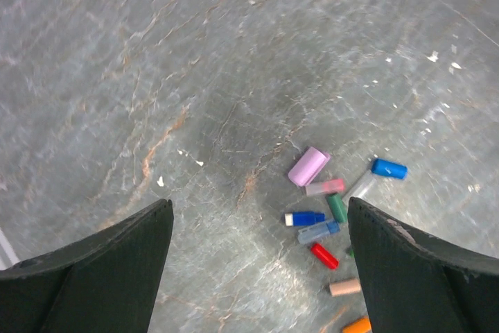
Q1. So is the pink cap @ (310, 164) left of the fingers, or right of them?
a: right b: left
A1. a

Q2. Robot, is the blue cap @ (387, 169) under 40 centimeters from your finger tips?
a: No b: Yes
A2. b

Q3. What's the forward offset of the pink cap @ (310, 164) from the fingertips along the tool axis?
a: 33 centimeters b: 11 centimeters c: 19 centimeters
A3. b

